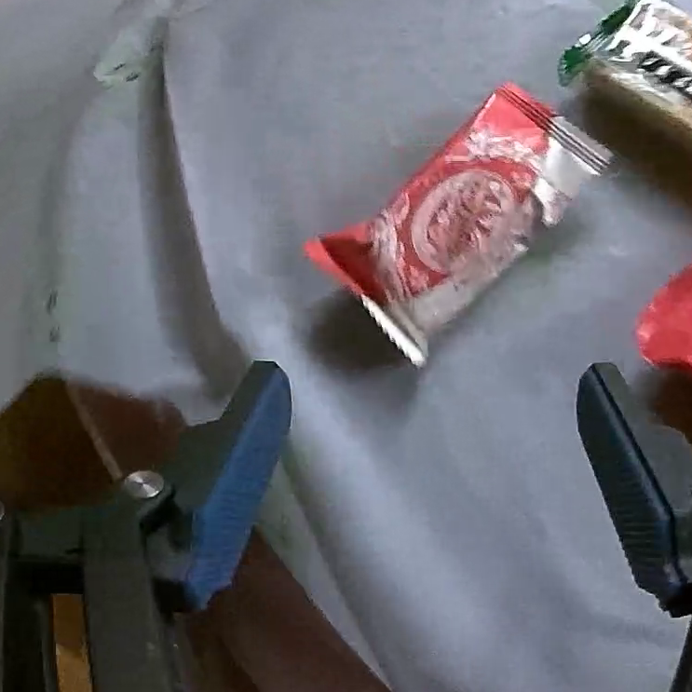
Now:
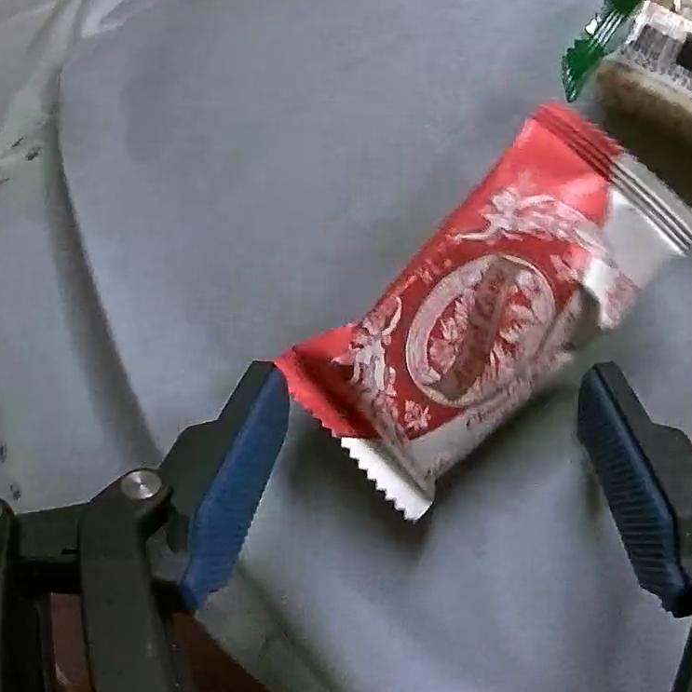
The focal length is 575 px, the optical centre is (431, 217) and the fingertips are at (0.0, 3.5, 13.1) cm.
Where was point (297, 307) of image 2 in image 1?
[336, 201]
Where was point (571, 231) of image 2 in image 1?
[524, 159]
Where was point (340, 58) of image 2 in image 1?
[397, 39]
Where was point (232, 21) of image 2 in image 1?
[322, 4]
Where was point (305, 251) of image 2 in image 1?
[350, 163]
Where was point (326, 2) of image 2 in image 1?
[395, 1]
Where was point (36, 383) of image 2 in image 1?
[103, 247]
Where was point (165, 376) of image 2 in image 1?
[228, 242]
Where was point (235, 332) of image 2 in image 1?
[289, 214]
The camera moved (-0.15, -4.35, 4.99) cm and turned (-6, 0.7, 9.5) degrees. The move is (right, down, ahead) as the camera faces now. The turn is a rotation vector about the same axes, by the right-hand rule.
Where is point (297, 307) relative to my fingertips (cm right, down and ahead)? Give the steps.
Match in image 1: (336, 201)
Lens distortion: small
Without the rotation = (336, 201) rotated by (6, -0.7, -9.5) degrees = (322, 157)
Disparity in y = 157 - 307 = -150 px
Pixels from centre = 157 - 217 = -60 px
Depth = (focal length * move down - pixels from centre * move ahead) / disparity = (575 * (-4.35) - (-60) * 4.99) / (-150) = (-2501.25 - (-299.4)) / (-150) = -2201.85 / (-150) = 14.7 cm
Right of the camera = (x - centre x) * depth / focal length = (297 - 431) * 14.7 / 575 = -3.4 cm
Down from the camera = (y - centre y) * depth / focal length = (307 - 217) * 14.7 / 575 = 2.3 cm
From the fingertips = (right, down, depth) - fingertips = (-3.4, 2.3, 14.7) - (0.0, 3.5, 13.1) = (-3.4, -1.2, 1.6) cm
Between the fingers? no
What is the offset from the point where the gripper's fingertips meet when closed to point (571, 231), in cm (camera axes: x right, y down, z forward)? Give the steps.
Match in image 1: (524, 159)
Lens distortion: small
Without the rotation = (524, 159) rotated by (6, -0.7, -9.5) degrees = (502, 83)
Disparity in y = 83 - 231 = -148 px
Pixels from centre = 83 - 217 = -134 px
Depth = (focal length * move down - pixels from centre * move ahead) / disparity = (575 * (-4.35) - (-134) * 4.99) / (-148) = (-2501.25 - (-668.66)) / (-148) = -1832.59 / (-148) = 12.4 cm
Right of the camera = (x - centre x) * depth / focal length = (571 - 431) * 12.4 / 575 = 3.0 cm
Down from the camera = (y - centre y) * depth / focal length = (231 - 217) * 12.4 / 575 = 0.3 cm
From the fingertips = (right, down, depth) - fingertips = (3.0, 0.3, 12.4) - (0.0, 3.5, 13.1) = (3.0, -3.2, -0.7) cm
Between the fingers? no
